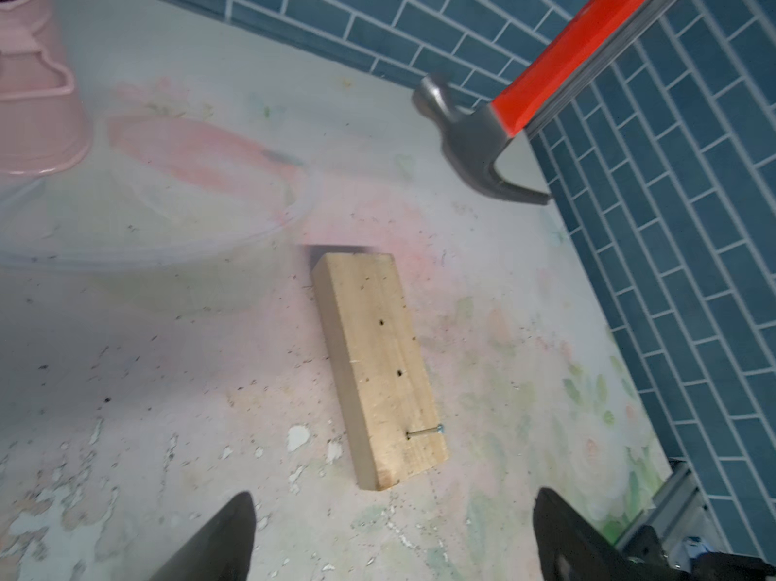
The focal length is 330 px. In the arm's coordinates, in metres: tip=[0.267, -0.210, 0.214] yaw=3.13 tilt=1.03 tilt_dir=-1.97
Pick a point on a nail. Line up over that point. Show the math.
Nail: at (424, 432)
Spot straight below the gripper: (253, 485)
Offset right in the picture ≈ 0.133 m
Offset up in the picture ≈ 0.040 m
Picture right, in the arm's axes = (cos(yaw), sin(yaw)) = (cos(3.13), sin(3.13)) = (-1.000, 0.012)
Picture up, in the arm's axes = (-sin(yaw), cos(yaw)) = (-0.012, -1.000)
Move = offset right × picture right + offset up × picture up = 0.133 × (-1.000, 0.012) + 0.040 × (-0.012, -1.000) = (-0.133, -0.038) m
Goal = tip + move = (0.267, -0.210) + (-0.133, -0.038) = (0.134, -0.248) m
Length of the move = √((-0.133)² + (-0.038)²) = 0.138 m
Lined up to begin with (within 0.02 m)? 0.138 ≥ 0.02, so no
